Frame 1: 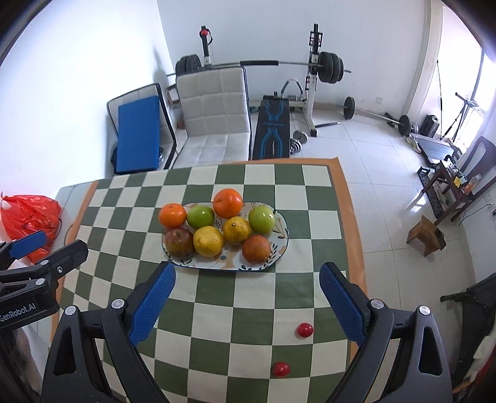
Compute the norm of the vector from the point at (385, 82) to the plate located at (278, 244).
254.2 centimetres
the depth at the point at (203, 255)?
36.6 centimetres
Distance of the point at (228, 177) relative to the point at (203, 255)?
23.4 centimetres
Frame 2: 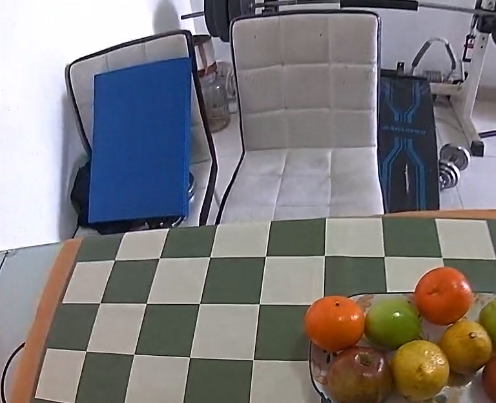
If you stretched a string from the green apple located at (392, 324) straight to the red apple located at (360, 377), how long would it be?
7.3 centimetres
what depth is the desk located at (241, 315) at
47.7 centimetres
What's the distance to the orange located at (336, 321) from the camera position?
36.9 centimetres
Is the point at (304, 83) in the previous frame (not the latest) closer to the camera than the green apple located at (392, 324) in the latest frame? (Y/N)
N
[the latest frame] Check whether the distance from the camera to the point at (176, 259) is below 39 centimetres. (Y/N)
N
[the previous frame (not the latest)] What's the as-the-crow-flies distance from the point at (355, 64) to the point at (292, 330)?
242.5 centimetres
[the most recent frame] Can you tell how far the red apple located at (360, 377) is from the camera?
32.8 centimetres
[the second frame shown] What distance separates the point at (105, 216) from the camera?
105.9 centimetres
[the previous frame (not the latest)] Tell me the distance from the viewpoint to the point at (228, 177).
51.4 centimetres
